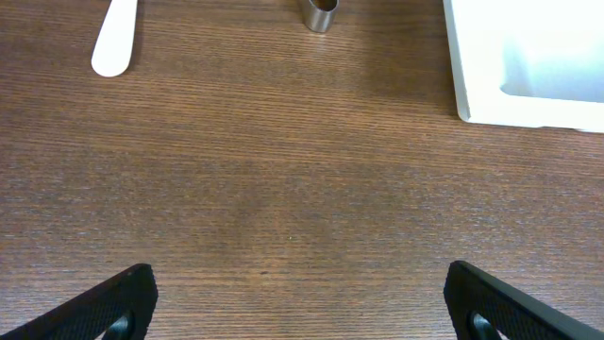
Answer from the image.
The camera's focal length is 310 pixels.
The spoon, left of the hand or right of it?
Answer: left
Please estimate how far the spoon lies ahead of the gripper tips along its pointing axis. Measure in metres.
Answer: 0.134
